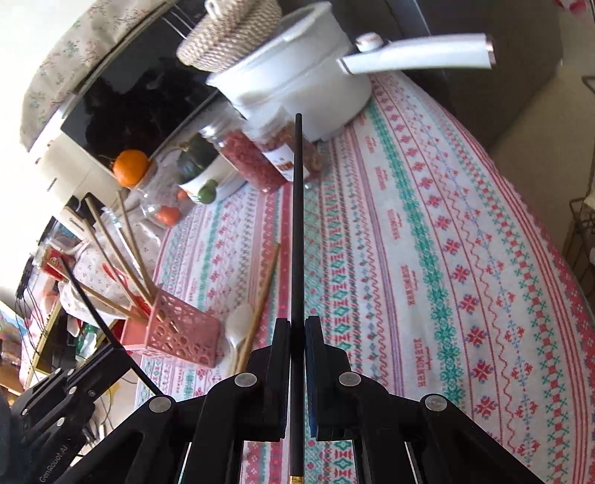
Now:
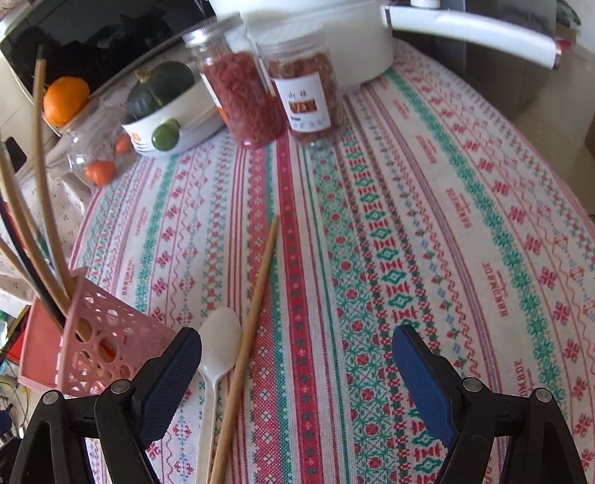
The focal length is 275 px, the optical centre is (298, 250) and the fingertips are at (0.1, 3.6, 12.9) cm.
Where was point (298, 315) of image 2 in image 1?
[283, 305]
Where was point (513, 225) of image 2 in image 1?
[436, 232]
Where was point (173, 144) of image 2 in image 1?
[212, 199]
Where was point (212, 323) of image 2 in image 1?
[237, 312]
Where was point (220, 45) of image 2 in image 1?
[226, 130]
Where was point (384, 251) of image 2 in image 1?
[335, 262]
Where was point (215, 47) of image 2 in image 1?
[223, 133]
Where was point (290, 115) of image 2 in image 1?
[281, 172]
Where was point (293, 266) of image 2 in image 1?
[284, 275]
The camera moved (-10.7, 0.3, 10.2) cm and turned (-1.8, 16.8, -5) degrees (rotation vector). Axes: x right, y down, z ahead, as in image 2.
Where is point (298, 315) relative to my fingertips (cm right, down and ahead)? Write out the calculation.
In image 1: (283, 305)
Lens distortion: small
Corrected for the turn = (283, 305) rotated by (1.8, -16.8, 5) degrees = (194, 294)
Disparity in x = 194 - 298 = -104 px
Pixels from centre = 194 - 298 = -104 px
Depth = (focal length * move right - pixels from centre * move ahead) / disparity = (275 * (-10.7) - (-104) * 10.2) / (-104) = (-2942.5 - (-1060.8)) / (-104) = -1881.7 / (-104) = 18.1 cm
Right of the camera = (x - centre x) * depth / focal length = (298 - 298) * 18.1 / 275 = 0.0 cm
Down from the camera = (y - centre y) * depth / focal length = (315 - 250) * 18.1 / 275 = 4.3 cm
From the fingertips = (right, down, depth) - fingertips = (0.0, 4.3, 18.1) - (0.1, 3.6, 12.9) = (-0.1, 0.7, 5.2) cm
Would closing now pinch that exact spot? no
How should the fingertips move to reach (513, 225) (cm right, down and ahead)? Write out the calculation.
In image 1: (436, 232)
Lens distortion: too large to triangulate
Depth: about 16.4 cm
Right of the camera: about 16.5 cm
Down from the camera: about -1.9 cm
From the fingertips = (right, down, depth) - fingertips = (16.5, -1.9, 16.4) - (0.1, 3.6, 12.9) = (16.4, -5.5, 3.5) cm
Would closing now pinch that exact spot? no
